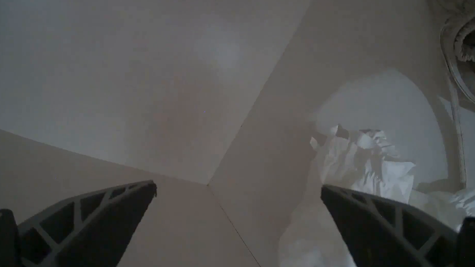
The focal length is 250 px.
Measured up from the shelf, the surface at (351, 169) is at 4.9 cm.
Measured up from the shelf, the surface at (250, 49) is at 7.2 cm.
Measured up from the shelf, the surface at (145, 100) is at 20.7 cm.
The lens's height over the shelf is 32.5 cm.
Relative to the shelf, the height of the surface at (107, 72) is 28.1 cm.
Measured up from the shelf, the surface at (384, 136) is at 0.0 cm.
